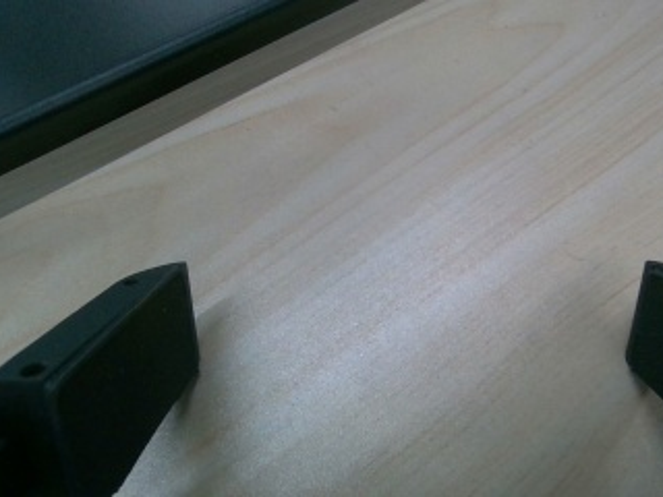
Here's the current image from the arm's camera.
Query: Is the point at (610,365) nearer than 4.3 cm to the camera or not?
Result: no
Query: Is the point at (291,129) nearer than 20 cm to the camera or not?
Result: yes
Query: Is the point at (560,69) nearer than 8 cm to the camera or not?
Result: no
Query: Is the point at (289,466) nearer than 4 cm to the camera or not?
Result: no
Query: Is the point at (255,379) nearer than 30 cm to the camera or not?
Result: yes
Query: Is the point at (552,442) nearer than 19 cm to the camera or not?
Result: yes
